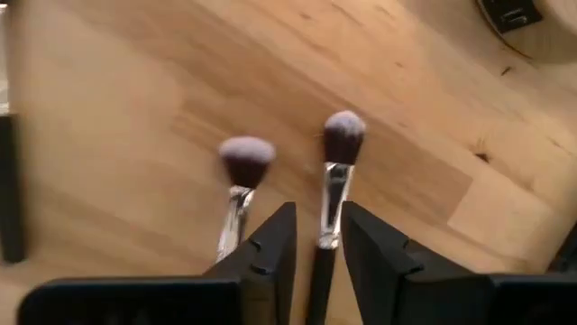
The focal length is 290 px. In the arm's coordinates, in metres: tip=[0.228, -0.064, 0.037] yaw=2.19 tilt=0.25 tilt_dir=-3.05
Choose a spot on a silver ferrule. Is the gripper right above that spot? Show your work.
Silver ferrule: pixel (337, 171)
Going straight down, the gripper lands at: (301, 183)
Error right in the picture ≈ 0.020 m
Error up in the picture ≈ 0.007 m
Picture right, in the arm's axes = (cos(yaw), sin(yaw)) = (cos(2.19), sin(2.19)) = (-0.580, 0.814)
Picture up, in the arm's axes = (-sin(yaw), cos(yaw)) = (-0.814, -0.580)
Move = error right * picture right + error up * picture up = 0.020 * (-0.580, 0.814) + 0.007 * (-0.814, -0.580) = (-0.017, 0.012) m
New position = tip + move = (0.228, -0.064) + (-0.017, 0.012) = (0.211, -0.052) m
Distance to move = sqrt((-0.017)^2 + 0.012^2) = 0.021 m
Lined up (within 0.02 m)? 0.021 >= 0.02, so no
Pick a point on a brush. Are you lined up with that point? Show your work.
Brush: pixel (345, 126)
Going straight down, the gripper lands at: (301, 183)
Error right in the picture ≈ 0.023 m
Error up in the picture ≈ 0.030 m
Picture right, in the arm's axes = (cos(yaw), sin(yaw)) = (cos(2.19), sin(2.19)) = (-0.580, 0.814)
Picture up, in the arm's axes = (-sin(yaw), cos(yaw)) = (-0.814, -0.580)
Move = error right * picture right + error up * picture up = 0.023 * (-0.580, 0.814) + 0.030 * (-0.814, -0.580) = (-0.038, 0.001) m
New position = tip + move = (0.228, -0.064) + (-0.038, 0.001) = (0.190, -0.063) m
Distance to move = sqrt((-0.038)^2 + 0.001^2) = 0.038 m
Lined up (within 0.02 m)? 0.038 >= 0.02, so no
